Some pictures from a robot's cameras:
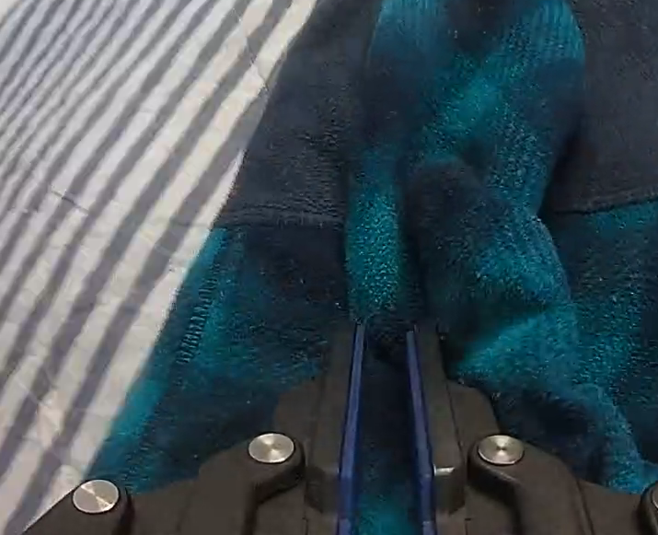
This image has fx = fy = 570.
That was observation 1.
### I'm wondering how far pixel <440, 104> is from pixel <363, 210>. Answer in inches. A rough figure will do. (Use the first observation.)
about 1 in

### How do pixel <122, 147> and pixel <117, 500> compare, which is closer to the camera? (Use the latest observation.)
pixel <117, 500>

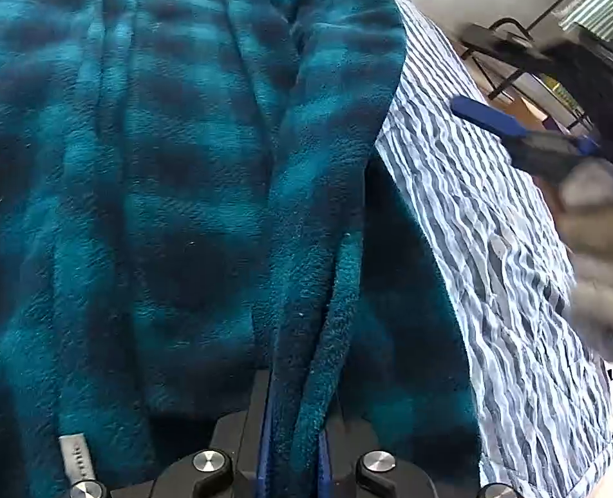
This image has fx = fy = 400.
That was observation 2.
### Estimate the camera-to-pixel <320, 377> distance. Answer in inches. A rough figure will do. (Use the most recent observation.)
about 4 in

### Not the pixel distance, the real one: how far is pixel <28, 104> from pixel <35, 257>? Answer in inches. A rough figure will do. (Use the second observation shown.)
about 3 in

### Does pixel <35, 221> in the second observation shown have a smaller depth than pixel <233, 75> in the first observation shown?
yes

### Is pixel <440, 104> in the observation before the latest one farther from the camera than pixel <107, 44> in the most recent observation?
no

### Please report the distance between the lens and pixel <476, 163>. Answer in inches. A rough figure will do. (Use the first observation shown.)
about 4 in

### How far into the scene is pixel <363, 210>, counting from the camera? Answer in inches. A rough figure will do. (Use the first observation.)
about 5 in

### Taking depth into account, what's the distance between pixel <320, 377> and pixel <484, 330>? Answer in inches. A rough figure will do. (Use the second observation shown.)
about 8 in

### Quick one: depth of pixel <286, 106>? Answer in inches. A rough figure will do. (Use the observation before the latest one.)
about 5 in

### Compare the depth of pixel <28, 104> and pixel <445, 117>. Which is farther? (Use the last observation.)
pixel <445, 117>

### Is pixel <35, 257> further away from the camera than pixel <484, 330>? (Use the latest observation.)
no

